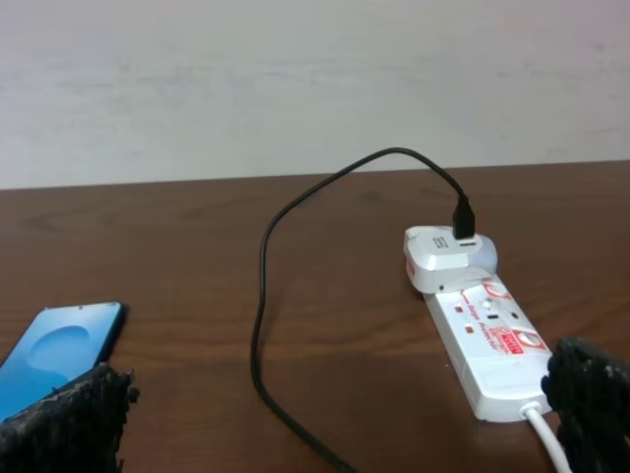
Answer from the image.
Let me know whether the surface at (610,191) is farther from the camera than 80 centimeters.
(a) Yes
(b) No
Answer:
b
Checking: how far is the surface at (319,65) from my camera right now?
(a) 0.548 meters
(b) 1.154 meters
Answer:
a
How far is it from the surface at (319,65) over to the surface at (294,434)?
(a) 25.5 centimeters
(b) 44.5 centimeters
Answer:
b
